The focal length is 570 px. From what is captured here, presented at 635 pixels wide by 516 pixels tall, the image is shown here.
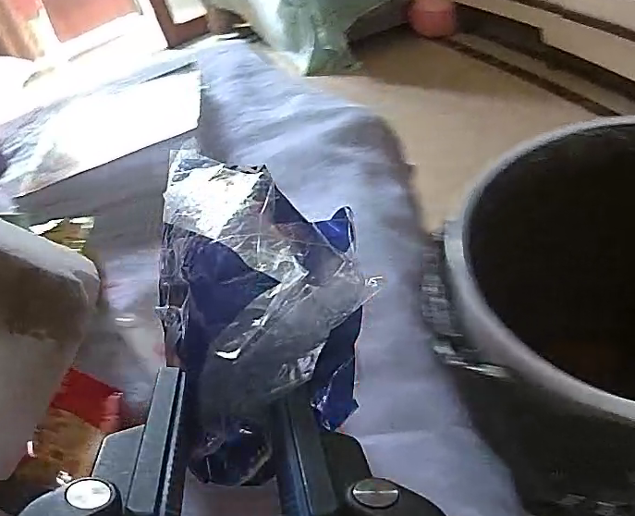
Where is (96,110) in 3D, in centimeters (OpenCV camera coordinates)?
(-20.4, -13.8, 49.3)

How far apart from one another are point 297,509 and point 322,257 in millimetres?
67

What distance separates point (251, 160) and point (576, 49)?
3.950 feet

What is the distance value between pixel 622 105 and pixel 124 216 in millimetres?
1214

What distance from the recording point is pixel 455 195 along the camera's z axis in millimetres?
1110

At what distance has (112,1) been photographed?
3.28m

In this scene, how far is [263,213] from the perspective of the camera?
0.15 meters

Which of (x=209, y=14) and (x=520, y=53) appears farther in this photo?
(x=209, y=14)

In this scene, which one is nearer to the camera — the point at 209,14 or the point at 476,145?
the point at 476,145

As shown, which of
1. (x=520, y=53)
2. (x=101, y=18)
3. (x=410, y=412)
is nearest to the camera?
(x=410, y=412)

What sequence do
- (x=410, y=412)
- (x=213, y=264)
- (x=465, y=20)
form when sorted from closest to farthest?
1. (x=213, y=264)
2. (x=410, y=412)
3. (x=465, y=20)

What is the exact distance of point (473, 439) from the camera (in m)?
0.19

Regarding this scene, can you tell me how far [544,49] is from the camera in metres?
1.40

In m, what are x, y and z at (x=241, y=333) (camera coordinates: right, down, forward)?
(-0.016, 0.016, 0.120)

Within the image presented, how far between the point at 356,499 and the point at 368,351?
13.8 centimetres

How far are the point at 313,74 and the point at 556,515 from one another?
1.74 meters

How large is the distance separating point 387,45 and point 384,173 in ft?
5.31

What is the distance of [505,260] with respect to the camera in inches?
10.63

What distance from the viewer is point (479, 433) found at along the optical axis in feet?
0.61

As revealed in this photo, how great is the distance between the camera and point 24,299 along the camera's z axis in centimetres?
14.6

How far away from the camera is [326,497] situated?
0.271 feet

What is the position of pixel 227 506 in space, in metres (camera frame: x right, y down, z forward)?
(-0.029, 0.087, 0.185)

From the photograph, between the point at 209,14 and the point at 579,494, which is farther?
the point at 209,14
